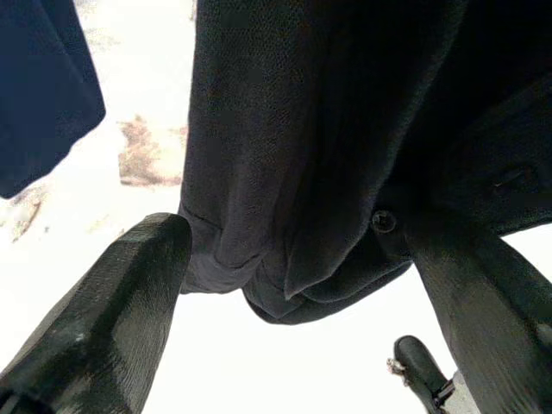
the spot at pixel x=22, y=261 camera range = 72.6 centimeters
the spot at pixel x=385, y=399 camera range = 61.9 centimeters
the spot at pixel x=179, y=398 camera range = 62.3 centimeters
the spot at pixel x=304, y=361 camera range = 64.9 centimeters
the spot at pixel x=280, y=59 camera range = 7.7 centimeters
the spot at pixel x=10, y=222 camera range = 76.1 centimeters
